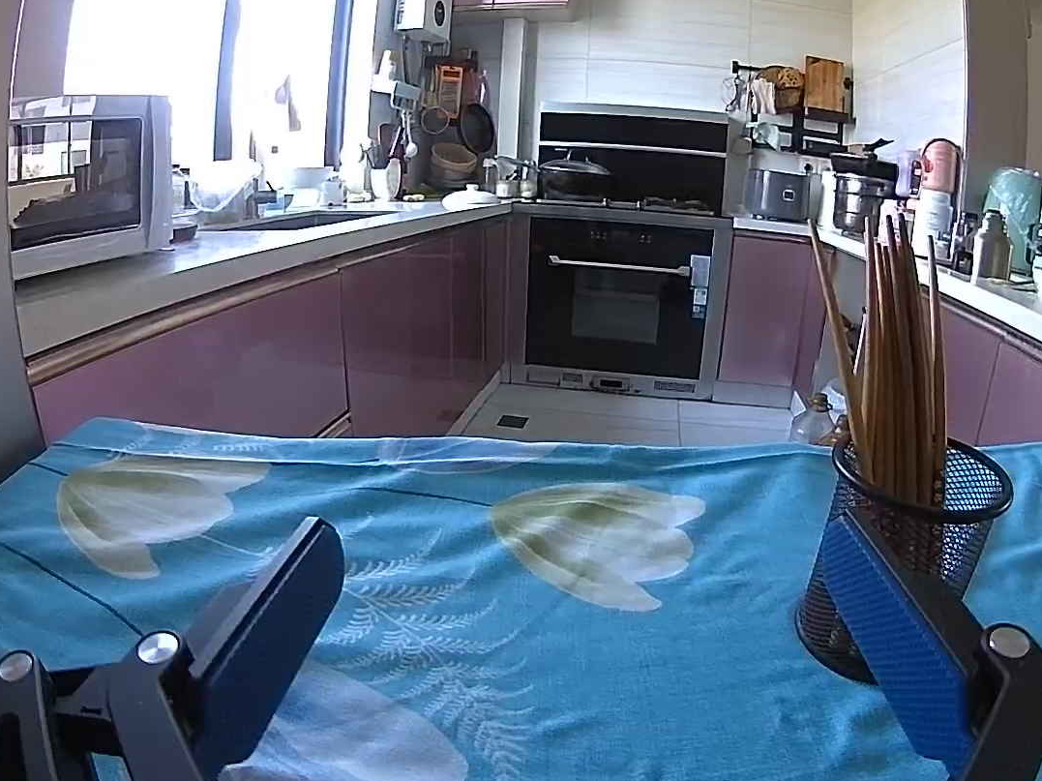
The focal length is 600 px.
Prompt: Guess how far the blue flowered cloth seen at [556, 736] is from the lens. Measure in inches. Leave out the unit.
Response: 7.9

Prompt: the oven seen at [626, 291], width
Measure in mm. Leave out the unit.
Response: 888

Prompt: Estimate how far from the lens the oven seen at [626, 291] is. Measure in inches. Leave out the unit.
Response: 96.9

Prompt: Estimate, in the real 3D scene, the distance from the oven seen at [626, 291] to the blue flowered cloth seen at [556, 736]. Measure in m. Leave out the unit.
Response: 2.303

